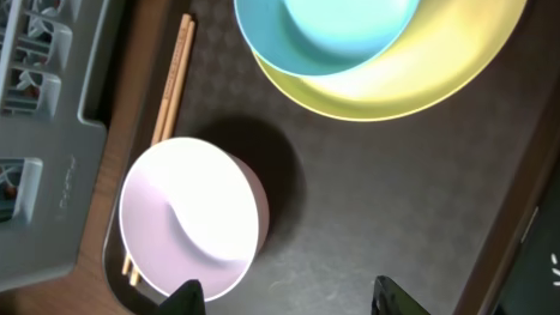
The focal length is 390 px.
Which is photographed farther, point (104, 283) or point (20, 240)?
point (104, 283)

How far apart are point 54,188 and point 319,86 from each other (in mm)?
244

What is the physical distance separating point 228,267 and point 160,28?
211mm

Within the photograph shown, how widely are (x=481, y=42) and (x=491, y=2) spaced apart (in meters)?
0.02

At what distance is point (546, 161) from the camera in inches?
9.25

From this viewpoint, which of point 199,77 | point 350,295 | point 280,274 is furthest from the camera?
point 199,77

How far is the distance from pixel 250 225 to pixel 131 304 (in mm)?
150

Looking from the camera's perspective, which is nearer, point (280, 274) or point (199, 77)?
point (280, 274)

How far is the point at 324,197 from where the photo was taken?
289 millimetres

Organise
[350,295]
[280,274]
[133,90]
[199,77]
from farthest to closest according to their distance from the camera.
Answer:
[133,90]
[199,77]
[280,274]
[350,295]

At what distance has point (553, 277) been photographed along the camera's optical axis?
0.23 meters

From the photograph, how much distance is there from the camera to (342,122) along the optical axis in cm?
28.3

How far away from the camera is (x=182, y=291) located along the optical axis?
0.283 ft

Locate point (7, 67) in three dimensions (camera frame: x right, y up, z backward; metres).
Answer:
(-0.191, 0.063, -0.273)

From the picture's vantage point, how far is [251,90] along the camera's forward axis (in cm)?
31.0

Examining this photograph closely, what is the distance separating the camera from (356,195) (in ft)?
0.92

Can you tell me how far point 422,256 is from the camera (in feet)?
0.86

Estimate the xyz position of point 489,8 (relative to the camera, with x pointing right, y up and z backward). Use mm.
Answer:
(127, 90, -237)

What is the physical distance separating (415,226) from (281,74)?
14.4 centimetres

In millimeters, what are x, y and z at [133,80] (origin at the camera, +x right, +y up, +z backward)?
(-133, 70, -356)

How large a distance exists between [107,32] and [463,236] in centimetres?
32.7

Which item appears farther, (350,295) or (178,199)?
(178,199)

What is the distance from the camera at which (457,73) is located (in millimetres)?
243
